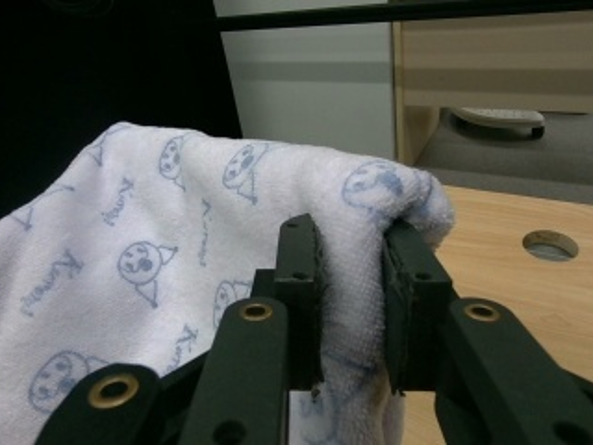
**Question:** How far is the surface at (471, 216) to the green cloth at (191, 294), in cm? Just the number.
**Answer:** not found

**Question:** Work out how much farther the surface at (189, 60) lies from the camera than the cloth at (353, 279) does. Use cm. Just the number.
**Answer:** 119.4

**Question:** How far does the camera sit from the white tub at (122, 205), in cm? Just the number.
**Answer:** not found

